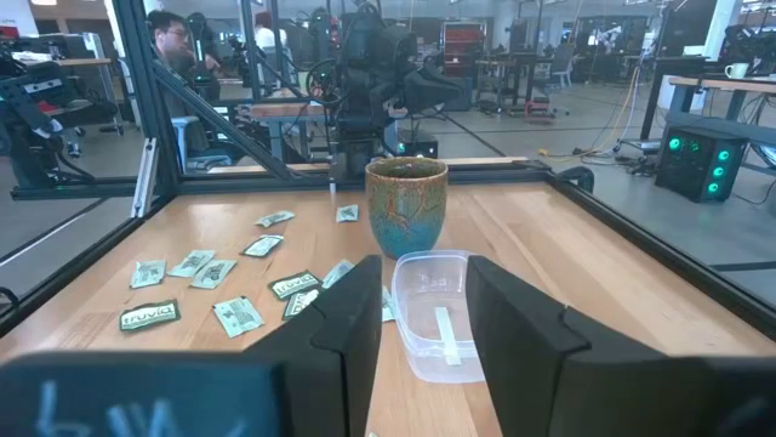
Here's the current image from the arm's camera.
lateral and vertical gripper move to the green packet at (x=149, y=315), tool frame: Left by 25 centimeters / down by 17 centimeters.
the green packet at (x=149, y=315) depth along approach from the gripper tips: 24 centimeters.
